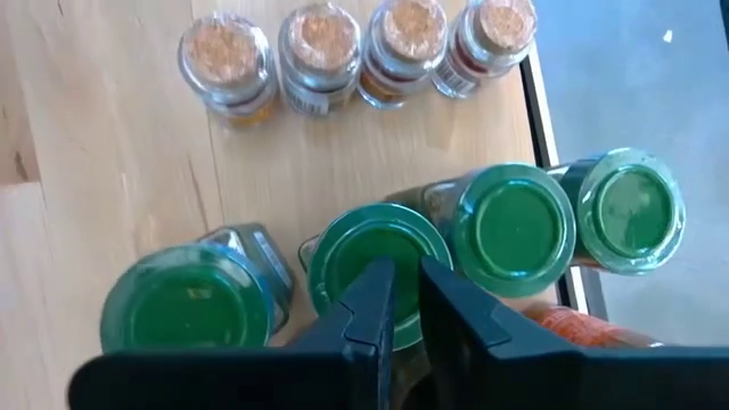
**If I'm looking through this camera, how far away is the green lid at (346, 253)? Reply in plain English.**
I'd say 0.108m.

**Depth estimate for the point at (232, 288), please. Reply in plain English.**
It's about 0.105m away.

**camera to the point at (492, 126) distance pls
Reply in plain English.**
About 0.235m from the camera.

